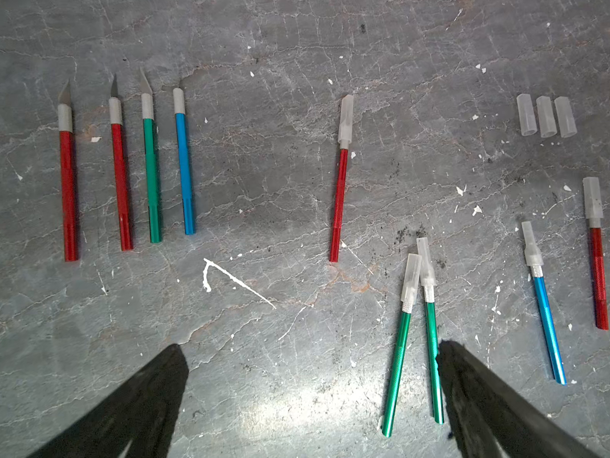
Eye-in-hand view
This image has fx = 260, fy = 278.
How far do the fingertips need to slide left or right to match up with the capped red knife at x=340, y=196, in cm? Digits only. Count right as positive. 2.4
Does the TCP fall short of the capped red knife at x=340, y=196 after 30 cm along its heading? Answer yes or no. No
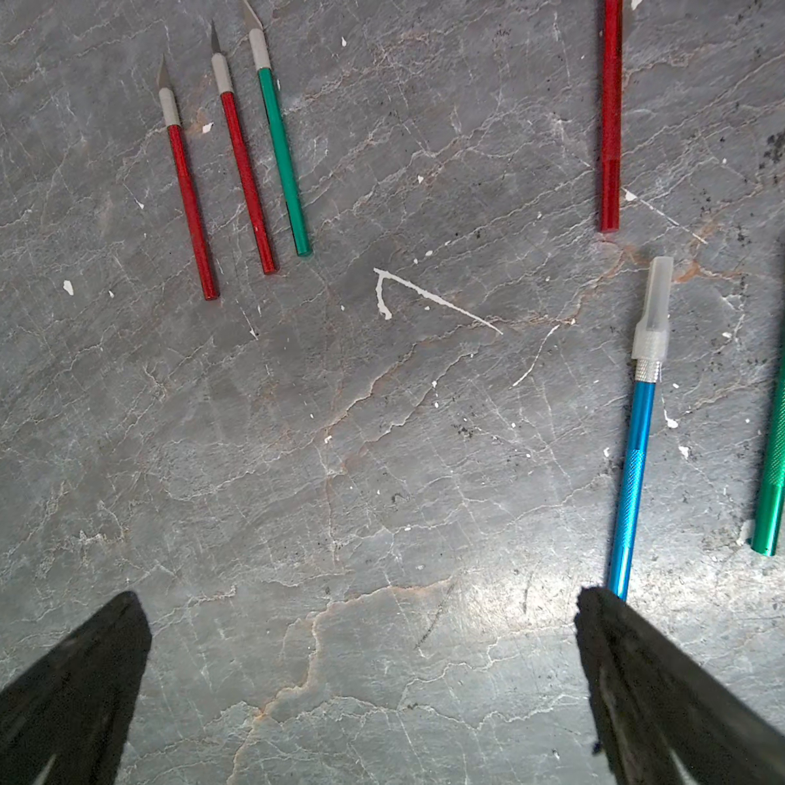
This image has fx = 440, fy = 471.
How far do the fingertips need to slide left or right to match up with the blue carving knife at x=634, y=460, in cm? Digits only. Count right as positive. 11.6
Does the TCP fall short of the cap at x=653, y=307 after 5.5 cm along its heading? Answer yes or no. Yes
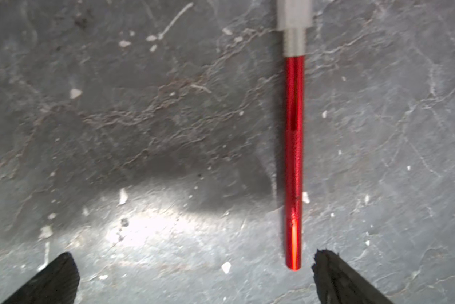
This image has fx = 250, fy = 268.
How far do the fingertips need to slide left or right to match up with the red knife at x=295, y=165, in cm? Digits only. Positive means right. 4.2
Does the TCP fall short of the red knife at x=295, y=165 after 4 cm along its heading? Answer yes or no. No
